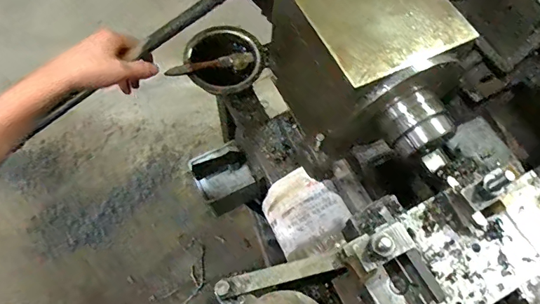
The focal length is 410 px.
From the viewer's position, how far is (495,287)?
16.21 inches

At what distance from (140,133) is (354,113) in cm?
120.3

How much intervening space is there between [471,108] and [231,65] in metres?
0.433

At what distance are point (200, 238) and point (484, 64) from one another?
991mm

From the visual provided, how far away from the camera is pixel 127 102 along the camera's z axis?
5.051 ft

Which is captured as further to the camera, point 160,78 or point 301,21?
point 160,78

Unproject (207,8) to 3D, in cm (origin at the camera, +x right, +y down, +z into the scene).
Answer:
(-8.3, -18.9, 53.1)

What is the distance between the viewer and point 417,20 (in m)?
0.423

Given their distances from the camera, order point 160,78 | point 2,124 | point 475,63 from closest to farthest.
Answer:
point 2,124
point 475,63
point 160,78

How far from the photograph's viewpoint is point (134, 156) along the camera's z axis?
1.460 m

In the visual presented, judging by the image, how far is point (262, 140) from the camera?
2.328ft

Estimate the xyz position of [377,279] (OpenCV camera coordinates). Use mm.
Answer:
(106, 124, 412)

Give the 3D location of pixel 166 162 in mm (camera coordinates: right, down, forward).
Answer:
(-368, 34, 1486)

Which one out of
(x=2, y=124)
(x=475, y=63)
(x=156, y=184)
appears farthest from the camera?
(x=156, y=184)

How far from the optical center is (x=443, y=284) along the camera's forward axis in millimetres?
412

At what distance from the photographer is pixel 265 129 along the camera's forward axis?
0.711 meters

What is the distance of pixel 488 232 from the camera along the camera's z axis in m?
0.433

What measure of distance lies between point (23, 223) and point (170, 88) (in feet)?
2.229

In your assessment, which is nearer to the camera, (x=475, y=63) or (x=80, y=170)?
(x=475, y=63)

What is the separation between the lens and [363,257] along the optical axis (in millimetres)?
384

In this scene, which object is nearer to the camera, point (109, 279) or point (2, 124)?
point (2, 124)

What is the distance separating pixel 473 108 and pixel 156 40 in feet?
1.802

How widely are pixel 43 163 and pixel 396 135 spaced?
1.386 metres
